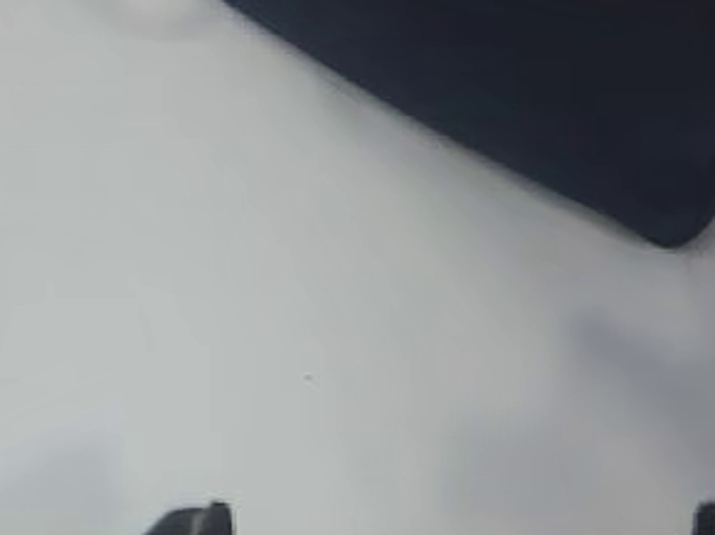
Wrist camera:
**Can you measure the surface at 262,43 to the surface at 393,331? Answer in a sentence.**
From the surface at 262,43 to the surface at 393,331 it is 12.6 cm.

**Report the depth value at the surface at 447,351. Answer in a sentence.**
The distance from the camera to the surface at 447,351 is 33.1 cm.

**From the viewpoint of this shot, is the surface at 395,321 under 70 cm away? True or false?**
true

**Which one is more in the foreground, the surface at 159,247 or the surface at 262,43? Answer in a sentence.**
Of the surface at 159,247 and the surface at 262,43, the lower depth value goes to the surface at 159,247.

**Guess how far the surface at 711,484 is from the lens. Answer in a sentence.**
From where the picture was taken, the surface at 711,484 is about 30.8 cm away.

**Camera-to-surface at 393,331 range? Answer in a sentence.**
Measured from the camera, the surface at 393,331 is 33.5 cm away.

